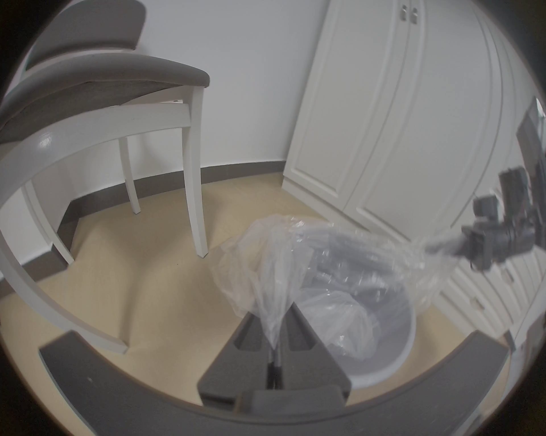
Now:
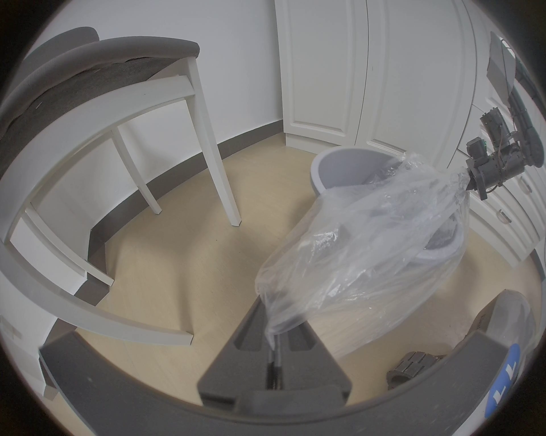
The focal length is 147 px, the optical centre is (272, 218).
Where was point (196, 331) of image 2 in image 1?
[132, 344]
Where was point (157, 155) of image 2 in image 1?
[156, 156]
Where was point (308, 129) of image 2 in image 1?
[305, 179]
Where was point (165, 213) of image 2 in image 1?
[142, 215]
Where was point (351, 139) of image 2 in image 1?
[342, 201]
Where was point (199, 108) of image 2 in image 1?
[192, 141]
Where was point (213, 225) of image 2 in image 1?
[180, 248]
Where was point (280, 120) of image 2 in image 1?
[283, 161]
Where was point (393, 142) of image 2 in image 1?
[381, 215]
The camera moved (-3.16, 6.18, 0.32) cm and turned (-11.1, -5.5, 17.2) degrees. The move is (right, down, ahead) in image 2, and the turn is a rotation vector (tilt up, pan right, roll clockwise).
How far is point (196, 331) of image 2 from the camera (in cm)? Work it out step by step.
In image 1: (132, 344)
Lens distortion: too large to triangulate
Depth ≈ 24.9 cm
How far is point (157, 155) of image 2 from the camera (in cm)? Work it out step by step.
In image 1: (156, 156)
Lens distortion: too large to triangulate
Depth ≈ 50.3 cm
